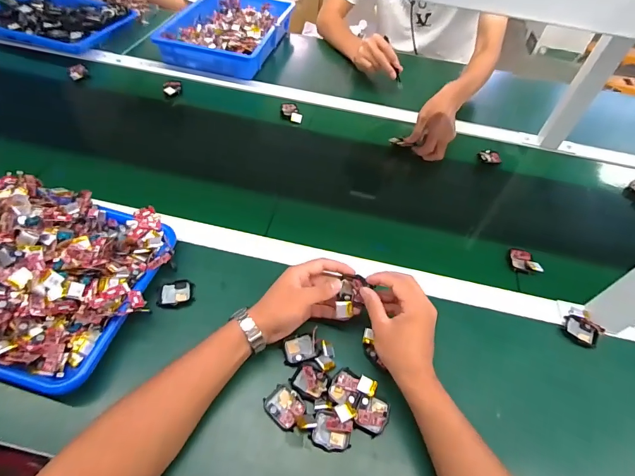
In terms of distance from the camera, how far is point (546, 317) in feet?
1.77

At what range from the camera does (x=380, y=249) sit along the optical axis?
2.116 feet

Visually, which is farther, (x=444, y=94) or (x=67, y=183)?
(x=444, y=94)

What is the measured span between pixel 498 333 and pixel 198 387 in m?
0.40

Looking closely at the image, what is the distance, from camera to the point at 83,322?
1.509 ft

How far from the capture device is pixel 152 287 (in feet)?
1.68

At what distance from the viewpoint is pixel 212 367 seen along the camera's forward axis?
0.41 meters

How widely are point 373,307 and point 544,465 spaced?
0.27 m

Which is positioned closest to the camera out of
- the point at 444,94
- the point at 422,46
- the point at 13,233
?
the point at 13,233

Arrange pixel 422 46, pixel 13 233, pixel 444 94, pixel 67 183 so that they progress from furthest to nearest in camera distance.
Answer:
pixel 422 46, pixel 444 94, pixel 67 183, pixel 13 233

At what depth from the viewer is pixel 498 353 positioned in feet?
1.66

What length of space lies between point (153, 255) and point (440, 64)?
0.96 m

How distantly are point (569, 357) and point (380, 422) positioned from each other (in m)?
0.27

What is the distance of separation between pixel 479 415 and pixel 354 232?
32.9 cm

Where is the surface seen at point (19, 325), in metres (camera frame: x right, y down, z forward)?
(-0.340, 0.100, 0.431)

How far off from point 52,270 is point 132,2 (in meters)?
0.87

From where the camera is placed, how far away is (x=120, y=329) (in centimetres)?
46.7

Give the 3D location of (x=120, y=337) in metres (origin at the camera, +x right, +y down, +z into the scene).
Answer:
(-0.247, 0.125, 0.469)

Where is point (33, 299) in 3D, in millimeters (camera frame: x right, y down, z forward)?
(-325, 71, 430)

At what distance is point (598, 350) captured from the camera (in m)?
0.50

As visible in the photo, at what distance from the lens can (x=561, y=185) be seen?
78.6 cm

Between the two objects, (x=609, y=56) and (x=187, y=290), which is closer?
(x=187, y=290)

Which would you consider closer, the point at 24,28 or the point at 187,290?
the point at 187,290
